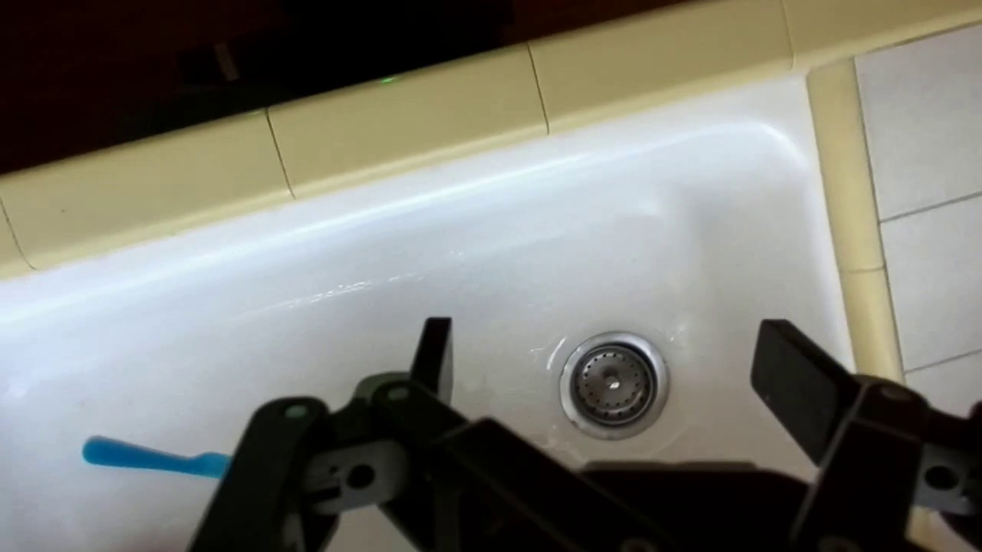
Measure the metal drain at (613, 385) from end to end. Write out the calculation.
Physical size ≈ 10.9 cm
Endpoints: (561, 385), (667, 385)
Apparent size = 667 - 561 = 106 px
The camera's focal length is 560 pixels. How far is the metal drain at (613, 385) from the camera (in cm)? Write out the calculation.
Depth = focal length * physical size / apparent size = 560 * 10.9 / 106 = 57.6 cm
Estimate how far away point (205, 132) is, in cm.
31.7
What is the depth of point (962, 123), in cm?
36.9
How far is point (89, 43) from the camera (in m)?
1.117
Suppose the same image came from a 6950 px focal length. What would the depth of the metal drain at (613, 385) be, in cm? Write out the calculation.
Depth = focal length * physical size / apparent size = 6950 * 10.9 / 106 = 714.7 cm
